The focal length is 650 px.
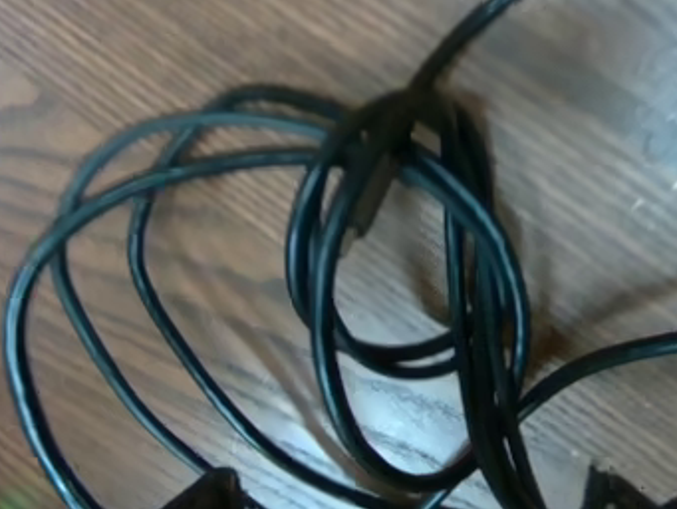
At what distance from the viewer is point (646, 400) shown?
16.8 cm

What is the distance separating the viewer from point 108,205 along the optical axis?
8.17 inches

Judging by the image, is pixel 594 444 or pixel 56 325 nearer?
pixel 594 444

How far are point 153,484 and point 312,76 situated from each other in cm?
15.2

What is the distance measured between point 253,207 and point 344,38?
5.7cm

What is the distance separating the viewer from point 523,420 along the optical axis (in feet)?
0.594

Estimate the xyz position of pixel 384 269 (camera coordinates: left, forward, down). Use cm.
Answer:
(-1.4, 19.0, 0.4)

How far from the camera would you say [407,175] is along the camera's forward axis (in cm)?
15.9

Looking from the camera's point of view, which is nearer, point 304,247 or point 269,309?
point 304,247

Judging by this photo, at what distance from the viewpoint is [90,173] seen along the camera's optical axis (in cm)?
21.8

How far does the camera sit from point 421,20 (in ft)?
0.569

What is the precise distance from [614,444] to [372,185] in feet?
0.331

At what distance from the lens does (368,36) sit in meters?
0.179

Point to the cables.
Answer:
(390,138)

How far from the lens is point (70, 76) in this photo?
0.217 metres

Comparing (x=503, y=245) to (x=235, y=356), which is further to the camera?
(x=235, y=356)

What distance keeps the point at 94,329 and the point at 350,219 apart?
11.9 centimetres

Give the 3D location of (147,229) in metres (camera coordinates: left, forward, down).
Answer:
(0.060, 0.216, -0.008)
